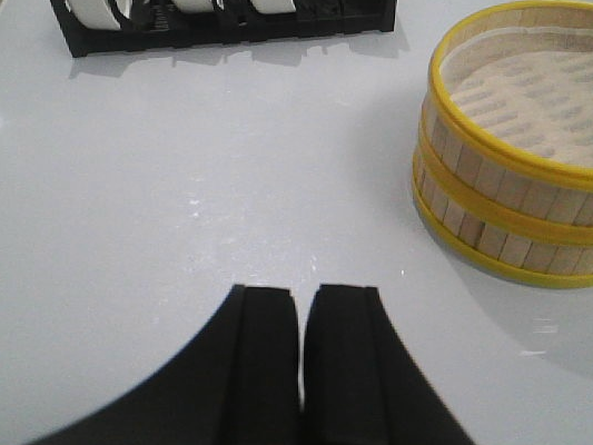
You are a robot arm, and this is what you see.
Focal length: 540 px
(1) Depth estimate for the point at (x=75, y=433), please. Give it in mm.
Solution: 68
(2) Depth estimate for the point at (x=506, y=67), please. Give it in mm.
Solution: 472
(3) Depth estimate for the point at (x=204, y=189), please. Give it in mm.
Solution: 522
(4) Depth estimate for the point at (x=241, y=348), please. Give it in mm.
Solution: 93
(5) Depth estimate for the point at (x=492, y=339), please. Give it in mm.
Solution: 412
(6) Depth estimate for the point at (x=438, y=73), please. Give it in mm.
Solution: 407
